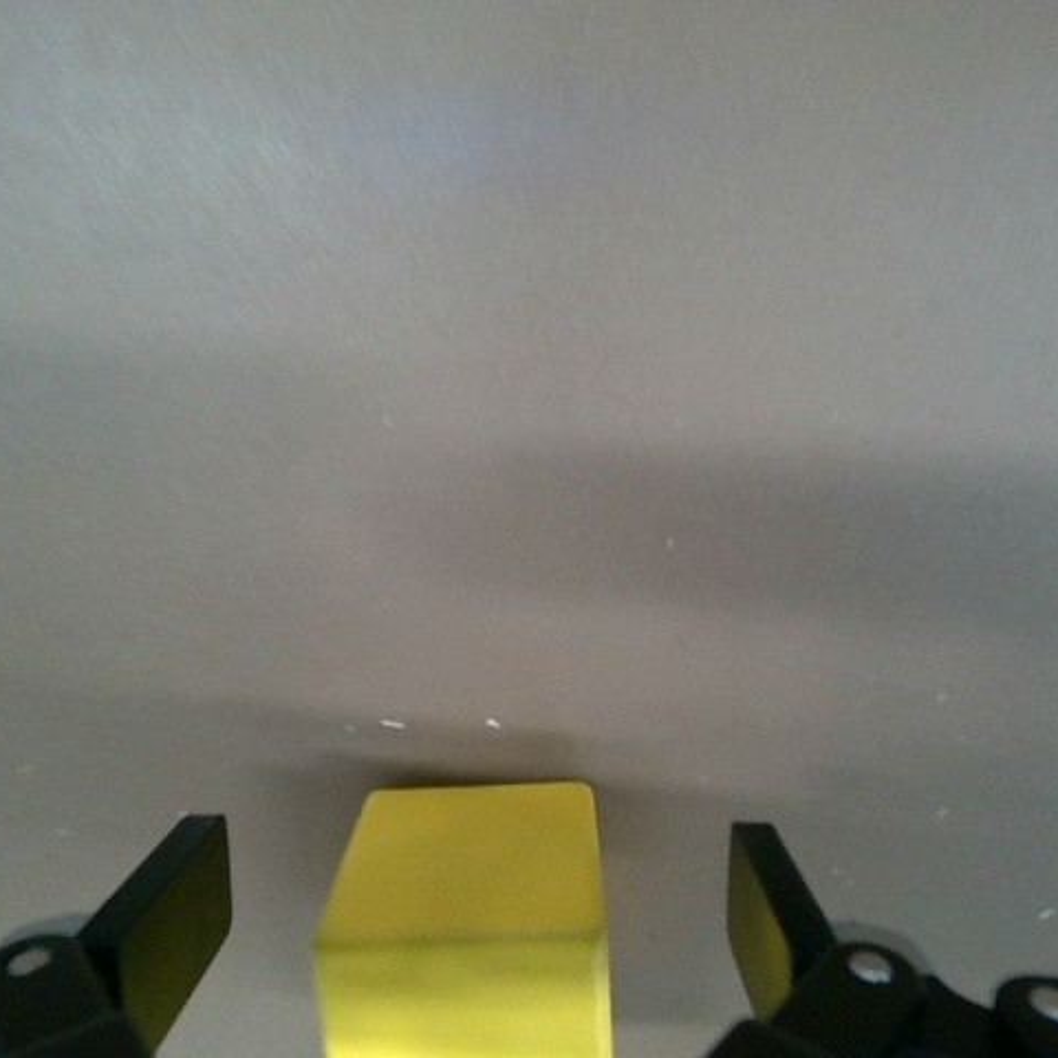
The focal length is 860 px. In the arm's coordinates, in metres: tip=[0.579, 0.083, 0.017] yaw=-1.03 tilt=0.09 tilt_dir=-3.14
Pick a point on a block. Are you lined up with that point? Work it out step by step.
Block: at (468, 924)
Going straight down, the gripper lands at: (487, 842)
Error right in the picture ≈ 0.000 m
Error up in the picture ≈ -0.002 m
Picture right, in the arm's axes = (cos(yaw), sin(yaw)) = (cos(-1.03), sin(-1.03)) = (0.515, -0.857)
Picture up, in the arm's axes = (-sin(yaw), cos(yaw)) = (0.857, 0.515)
Move = error right × picture right + error up × picture up = 0.000 × (0.515, -0.857) + (-0.002) × (0.857, 0.515) = (-0.002, -0.001) m
New position = tip + move = (0.579, 0.083) + (-0.002, -0.001) = (0.577, 0.082) m
Length of the move = √((-0.002)² + (-0.001)²) = 0.002 m
Lined up (within 0.02 m)? 0.002 < 0.02, so yes
